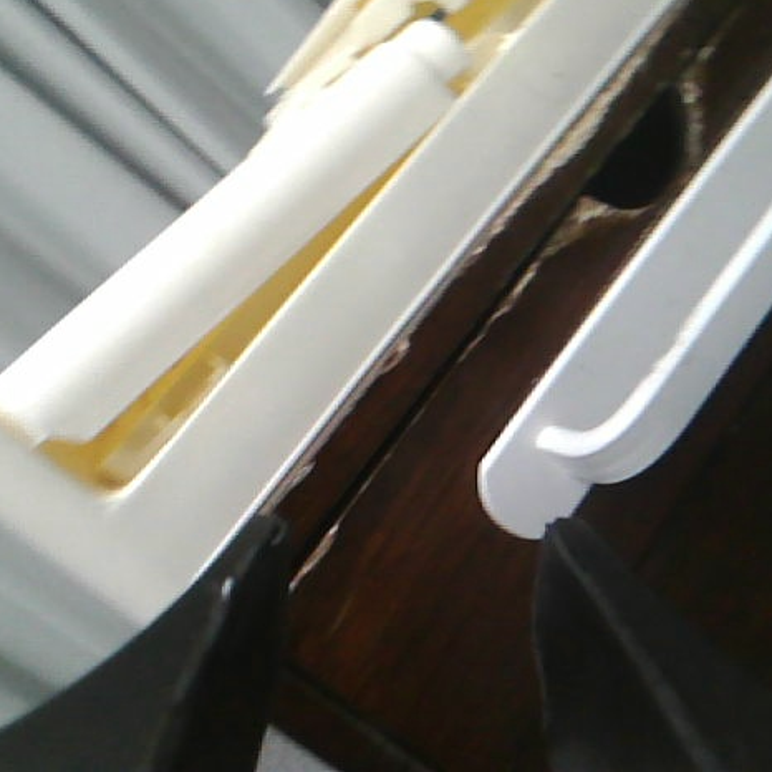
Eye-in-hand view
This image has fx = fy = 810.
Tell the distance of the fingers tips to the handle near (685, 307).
approx. 135 mm
